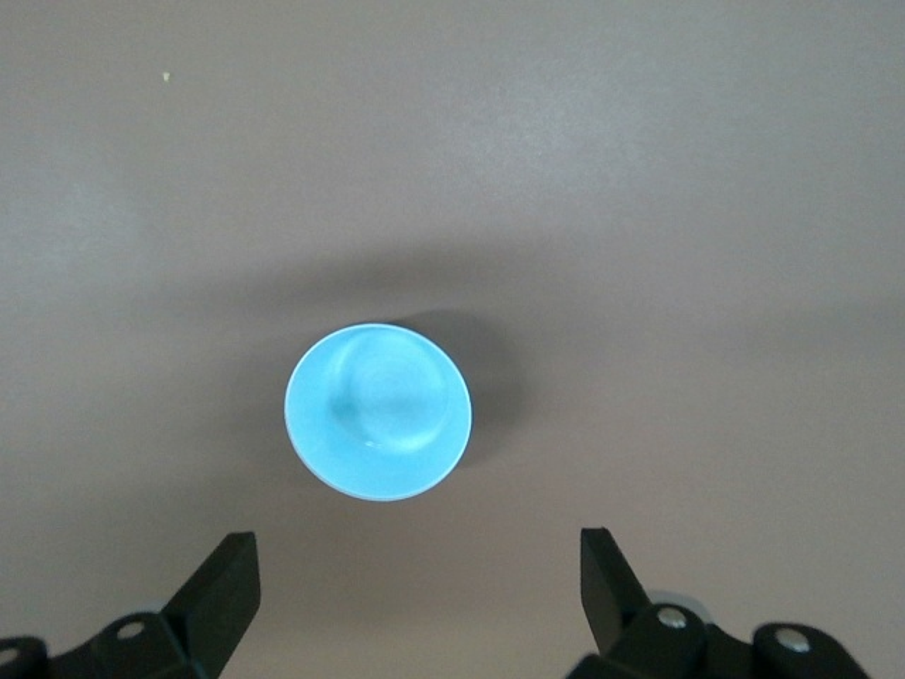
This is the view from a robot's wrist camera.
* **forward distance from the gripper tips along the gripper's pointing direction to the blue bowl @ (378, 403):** 24 centimetres.
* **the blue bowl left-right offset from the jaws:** 4 centimetres left.
